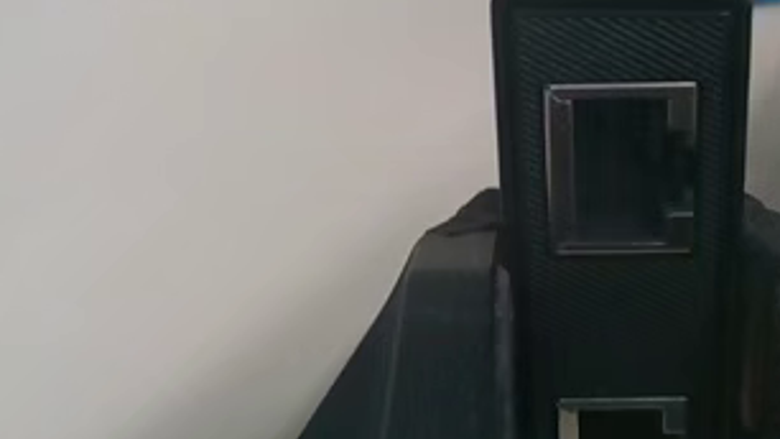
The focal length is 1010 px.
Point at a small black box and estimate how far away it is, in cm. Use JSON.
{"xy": [618, 11], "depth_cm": 7.7}
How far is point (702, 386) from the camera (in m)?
0.08
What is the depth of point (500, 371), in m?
0.07
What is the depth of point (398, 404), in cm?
6.4
